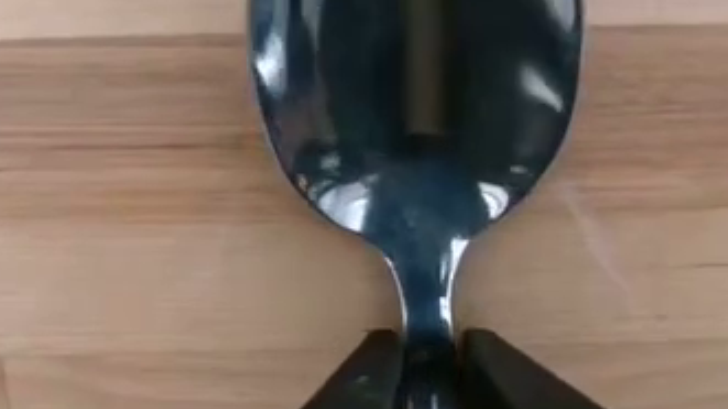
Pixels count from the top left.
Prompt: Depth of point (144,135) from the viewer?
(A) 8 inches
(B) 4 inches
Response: B

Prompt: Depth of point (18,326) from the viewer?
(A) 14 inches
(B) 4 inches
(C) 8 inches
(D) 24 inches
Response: B

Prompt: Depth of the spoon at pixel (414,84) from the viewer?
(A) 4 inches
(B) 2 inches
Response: A

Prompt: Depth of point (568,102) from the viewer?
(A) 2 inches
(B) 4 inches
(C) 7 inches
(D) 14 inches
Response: B

